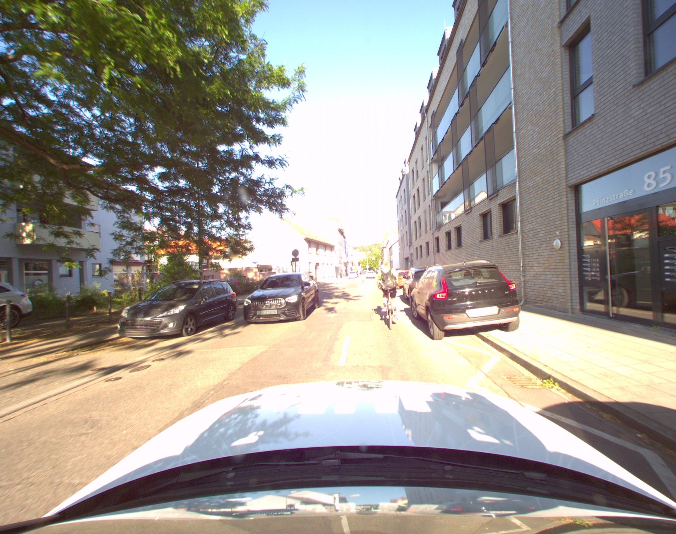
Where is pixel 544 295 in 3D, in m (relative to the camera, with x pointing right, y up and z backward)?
(6.24, -0.83, -8.22)

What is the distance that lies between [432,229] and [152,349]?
20331 millimetres

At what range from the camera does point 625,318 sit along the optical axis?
18.8 feet

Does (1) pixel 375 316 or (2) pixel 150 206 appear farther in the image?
(2) pixel 150 206

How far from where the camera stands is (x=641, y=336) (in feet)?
15.3

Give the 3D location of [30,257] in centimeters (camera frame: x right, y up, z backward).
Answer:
(-1789, 51, -1802)

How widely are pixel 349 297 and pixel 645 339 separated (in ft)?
42.2

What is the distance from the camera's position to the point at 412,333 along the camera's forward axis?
696 cm

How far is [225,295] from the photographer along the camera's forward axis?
34.3 feet

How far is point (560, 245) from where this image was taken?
7.36 metres

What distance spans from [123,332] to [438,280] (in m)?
7.85

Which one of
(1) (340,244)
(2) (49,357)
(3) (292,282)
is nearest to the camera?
(2) (49,357)

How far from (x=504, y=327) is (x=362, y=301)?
856cm

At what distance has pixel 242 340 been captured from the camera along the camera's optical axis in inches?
277

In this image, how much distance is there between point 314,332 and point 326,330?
0.32m

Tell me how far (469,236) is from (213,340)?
12.7 m

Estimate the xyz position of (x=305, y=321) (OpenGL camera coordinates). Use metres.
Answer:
(-0.99, -1.72, -9.12)

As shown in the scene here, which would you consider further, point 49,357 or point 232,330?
point 232,330

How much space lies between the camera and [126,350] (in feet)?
22.1

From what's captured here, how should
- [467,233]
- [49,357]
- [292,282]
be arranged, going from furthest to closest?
1. [467,233]
2. [292,282]
3. [49,357]

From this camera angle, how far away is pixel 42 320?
504 inches

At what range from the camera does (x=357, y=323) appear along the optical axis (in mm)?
8393

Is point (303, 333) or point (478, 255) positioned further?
point (478, 255)
